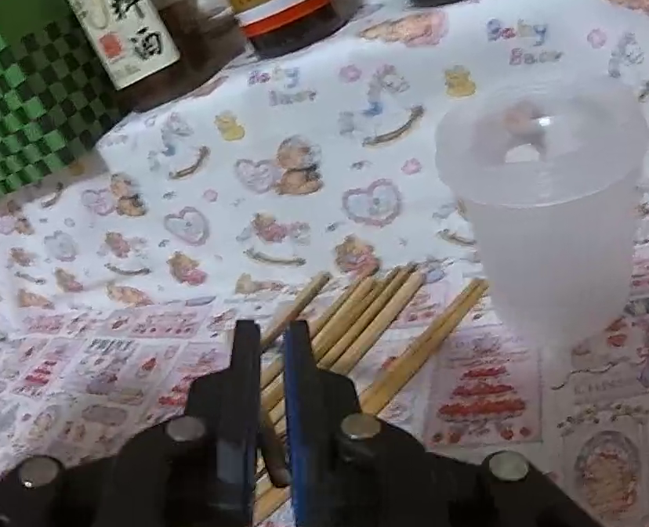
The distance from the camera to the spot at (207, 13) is 11 in.
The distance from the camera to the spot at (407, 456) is 3 in.
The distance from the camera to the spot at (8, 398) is 13 in.
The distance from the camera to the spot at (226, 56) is 12 in.
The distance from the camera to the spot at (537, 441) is 7 in.
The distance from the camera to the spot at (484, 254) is 8 in.
